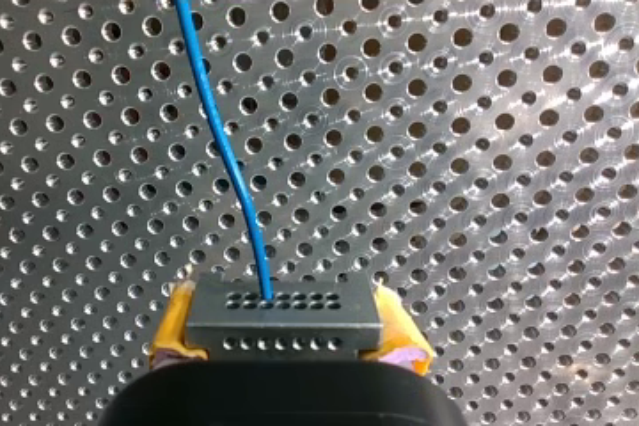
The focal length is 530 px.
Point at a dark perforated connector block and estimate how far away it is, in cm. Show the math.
Location: (318, 323)
Edges: (189, 317), (377, 317)
Size in pixels = 377 − 189 = 188 px
True size ≈ 4.0 cm
Depth = focal length × true size ÷ size in pixels = 530 × 4.0 ÷ 188 = 11.3 cm
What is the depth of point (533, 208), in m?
0.27
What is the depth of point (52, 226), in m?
0.30
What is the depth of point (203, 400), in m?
0.08
